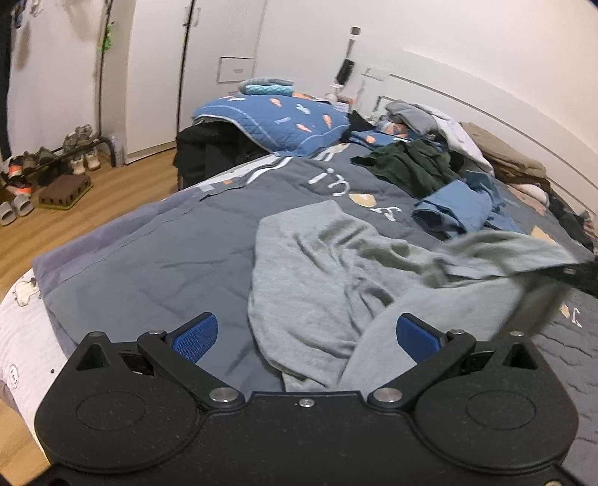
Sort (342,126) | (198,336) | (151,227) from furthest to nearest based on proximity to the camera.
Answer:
(342,126)
(151,227)
(198,336)

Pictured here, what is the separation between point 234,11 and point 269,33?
1.307 feet

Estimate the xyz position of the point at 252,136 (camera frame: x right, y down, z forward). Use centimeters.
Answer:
(-16.2, -32.3, 76.7)

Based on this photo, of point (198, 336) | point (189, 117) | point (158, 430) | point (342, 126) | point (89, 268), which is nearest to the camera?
point (158, 430)

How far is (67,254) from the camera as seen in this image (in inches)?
11.39

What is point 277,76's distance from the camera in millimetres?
1935

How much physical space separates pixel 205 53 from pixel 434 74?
151.4 centimetres

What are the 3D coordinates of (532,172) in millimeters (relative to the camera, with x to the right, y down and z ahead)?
(1230, -403, 1109)

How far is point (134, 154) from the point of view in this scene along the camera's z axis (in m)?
1.456

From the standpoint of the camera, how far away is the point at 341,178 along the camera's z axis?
589 mm

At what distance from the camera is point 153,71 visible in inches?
48.40

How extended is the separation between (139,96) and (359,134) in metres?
1.307

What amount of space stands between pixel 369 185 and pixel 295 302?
423 mm

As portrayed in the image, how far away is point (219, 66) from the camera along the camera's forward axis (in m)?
1.663

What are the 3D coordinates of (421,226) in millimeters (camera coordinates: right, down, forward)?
(231, -39, 532)

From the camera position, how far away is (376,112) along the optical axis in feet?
5.566

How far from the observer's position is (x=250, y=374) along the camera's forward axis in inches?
9.56

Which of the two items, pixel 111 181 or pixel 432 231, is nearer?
pixel 432 231

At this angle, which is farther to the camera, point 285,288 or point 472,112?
point 472,112

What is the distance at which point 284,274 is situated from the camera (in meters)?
0.302

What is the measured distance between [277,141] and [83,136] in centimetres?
139.8

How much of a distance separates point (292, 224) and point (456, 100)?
5.331 ft

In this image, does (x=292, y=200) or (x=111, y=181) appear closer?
(x=292, y=200)
